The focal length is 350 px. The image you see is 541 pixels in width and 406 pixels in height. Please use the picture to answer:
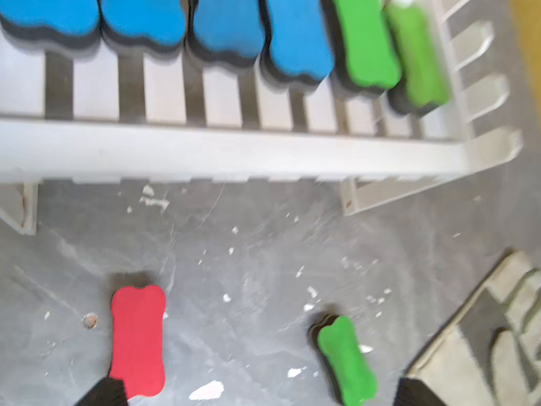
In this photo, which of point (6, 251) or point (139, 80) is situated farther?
point (6, 251)

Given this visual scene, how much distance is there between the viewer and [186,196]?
0.302m

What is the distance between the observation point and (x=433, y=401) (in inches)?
3.27

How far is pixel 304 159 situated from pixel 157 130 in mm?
77

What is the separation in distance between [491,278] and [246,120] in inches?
15.30

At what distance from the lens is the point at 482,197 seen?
470 mm

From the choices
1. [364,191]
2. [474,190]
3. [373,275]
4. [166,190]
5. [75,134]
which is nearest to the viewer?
[75,134]

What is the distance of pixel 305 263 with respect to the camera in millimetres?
337

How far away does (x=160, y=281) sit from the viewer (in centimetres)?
27.8

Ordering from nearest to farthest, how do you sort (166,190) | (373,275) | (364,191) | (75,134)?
(75,134), (166,190), (364,191), (373,275)

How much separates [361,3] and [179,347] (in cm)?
26.4

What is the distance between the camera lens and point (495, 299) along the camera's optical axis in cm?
42.6

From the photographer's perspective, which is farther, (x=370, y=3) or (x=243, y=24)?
(x=370, y=3)

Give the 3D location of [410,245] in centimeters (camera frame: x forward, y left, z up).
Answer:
(39.9, -15.6, -4.4)

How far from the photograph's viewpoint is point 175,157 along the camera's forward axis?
0.517 ft

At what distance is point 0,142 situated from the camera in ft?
0.420

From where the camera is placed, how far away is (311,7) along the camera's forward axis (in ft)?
0.671

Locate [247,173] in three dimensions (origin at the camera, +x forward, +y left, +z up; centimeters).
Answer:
(17.4, 1.2, 1.4)

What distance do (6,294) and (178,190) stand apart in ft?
0.463

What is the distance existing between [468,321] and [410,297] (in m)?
0.078

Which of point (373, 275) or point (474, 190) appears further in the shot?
point (474, 190)

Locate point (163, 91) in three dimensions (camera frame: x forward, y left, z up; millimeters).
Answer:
(173, 55, 53)

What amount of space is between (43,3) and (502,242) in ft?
1.726
